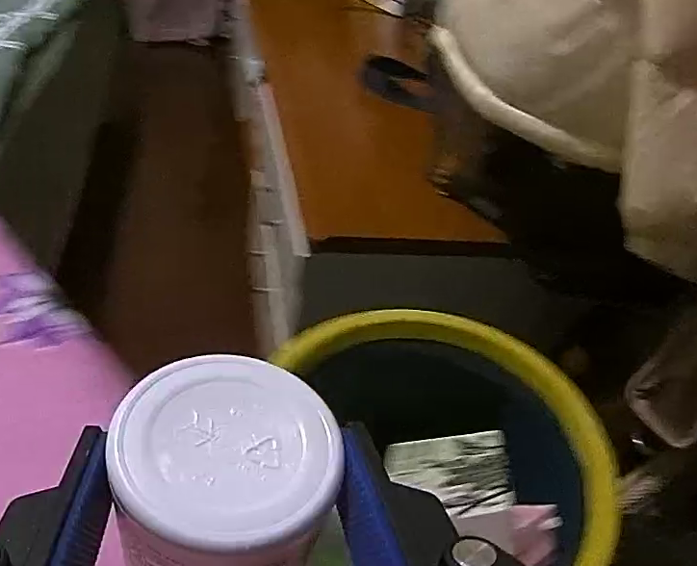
Input: How far is the spot at [240, 232] located from the spot at [195, 221]?
A: 0.198m
B: 0.137m
Output: B: 0.137m
Input: The spot at [515, 117]: less than 0.22m from camera?
A: No
B: Yes
Output: A: No
Input: Let me know the depth of the spot at [351, 64].
A: 0.557m
B: 1.139m
Output: B: 1.139m
Input: Could you estimate how much farther the spot at [623, 238] is from the camera than the spot at [532, 405]?
A: 0.081m
B: 0.170m
Output: A: 0.081m
Input: Which is farther out, the spot at [132, 513] or the spot at [195, 221]?
A: the spot at [132, 513]
B: the spot at [195, 221]
Output: B: the spot at [195, 221]
Input: Depth of the spot at [240, 232] from the viewer?
A: 2.917m
B: 5.132m
C: 1.659m
Output: C: 1.659m
Input: Can you measure the spot at [532, 405] to the spot at [515, 117]?
A: 0.217m
B: 0.117m
Output: A: 0.217m
